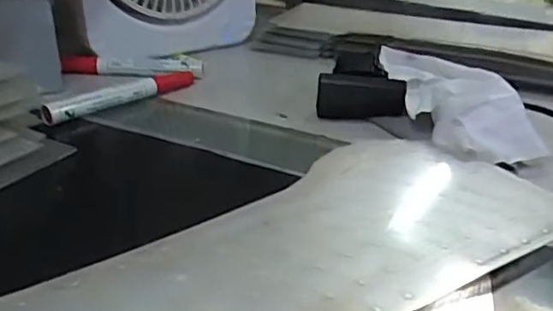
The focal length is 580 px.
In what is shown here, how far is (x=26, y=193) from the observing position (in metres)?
0.51

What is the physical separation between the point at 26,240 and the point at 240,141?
0.24 metres

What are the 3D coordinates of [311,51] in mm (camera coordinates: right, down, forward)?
(37, -110, 614)

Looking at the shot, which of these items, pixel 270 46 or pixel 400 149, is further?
pixel 270 46

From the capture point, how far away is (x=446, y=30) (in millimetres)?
675

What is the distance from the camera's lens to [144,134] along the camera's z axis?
428mm

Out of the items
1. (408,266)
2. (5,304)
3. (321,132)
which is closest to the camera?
(5,304)

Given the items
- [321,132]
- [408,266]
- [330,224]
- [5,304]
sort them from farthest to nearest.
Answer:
1. [321,132]
2. [330,224]
3. [408,266]
4. [5,304]

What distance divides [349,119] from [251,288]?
239 millimetres

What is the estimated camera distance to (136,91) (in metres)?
0.47

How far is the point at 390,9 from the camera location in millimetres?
709

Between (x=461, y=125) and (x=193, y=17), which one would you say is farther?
(x=193, y=17)

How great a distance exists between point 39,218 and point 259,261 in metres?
0.32

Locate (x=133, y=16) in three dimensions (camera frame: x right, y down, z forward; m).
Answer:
(-0.140, -0.135, 0.563)

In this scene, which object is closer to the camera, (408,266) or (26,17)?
(408,266)

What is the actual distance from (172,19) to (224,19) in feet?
0.19

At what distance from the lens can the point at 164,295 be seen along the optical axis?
0.26 m

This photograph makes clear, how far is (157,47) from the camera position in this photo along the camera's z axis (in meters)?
0.59

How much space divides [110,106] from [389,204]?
25.1cm

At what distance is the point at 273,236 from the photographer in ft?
0.96

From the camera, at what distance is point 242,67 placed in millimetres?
596

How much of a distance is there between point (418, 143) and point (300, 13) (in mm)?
365

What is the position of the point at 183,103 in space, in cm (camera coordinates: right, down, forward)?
(-8.0, -4.5, 49.9)
